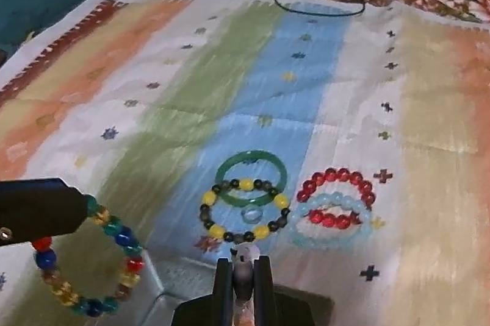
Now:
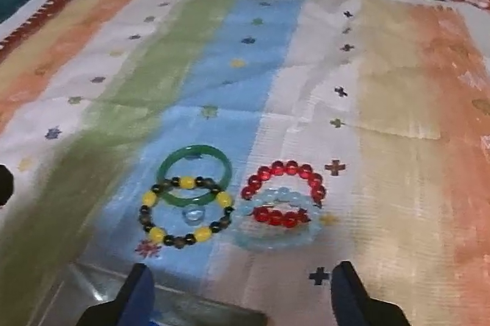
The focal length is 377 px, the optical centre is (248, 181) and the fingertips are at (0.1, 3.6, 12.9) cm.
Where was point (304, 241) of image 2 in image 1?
[356, 242]
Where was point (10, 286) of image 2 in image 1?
[65, 275]
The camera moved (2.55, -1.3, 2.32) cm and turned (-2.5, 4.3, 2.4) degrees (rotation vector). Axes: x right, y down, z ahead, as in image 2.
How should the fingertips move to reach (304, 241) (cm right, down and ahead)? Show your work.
Match in image 1: (356, 242)
Lens distortion: too large to triangulate
Estimated depth ≈ 29.9 cm
Right of the camera = (x - centre x) · depth / focal length = (304 - 248) · 29.9 / 377 = 4.4 cm
Down from the camera = (y - centre y) · depth / focal length = (241 - 181) · 29.9 / 377 = 4.8 cm
Offset = (right, down, depth) - fingertips = (4.4, 4.8, 29.9) - (0.1, 3.6, 12.9) = (4.3, 1.2, 17.0) cm
Between the fingers? no
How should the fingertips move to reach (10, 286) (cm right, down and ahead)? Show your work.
Match in image 1: (65, 275)
Lens distortion: too large to triangulate
Estimated depth ≈ 27.5 cm
Right of the camera ≈ -21.1 cm
Down from the camera ≈ 9.2 cm
Offset = (right, down, depth) - fingertips = (-21.1, 9.2, 27.5) - (0.1, 3.6, 12.9) = (-21.2, 5.6, 14.6) cm
Between the fingers? no
